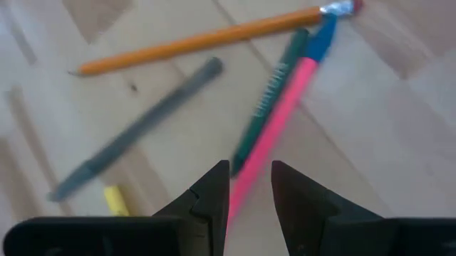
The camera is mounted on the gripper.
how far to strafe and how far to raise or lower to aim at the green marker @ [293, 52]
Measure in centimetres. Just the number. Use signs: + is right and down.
+2.3, -5.1

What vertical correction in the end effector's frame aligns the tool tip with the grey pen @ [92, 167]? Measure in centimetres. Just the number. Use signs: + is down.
+2.4

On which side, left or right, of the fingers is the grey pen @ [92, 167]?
left

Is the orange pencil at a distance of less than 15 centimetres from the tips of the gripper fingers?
Yes.

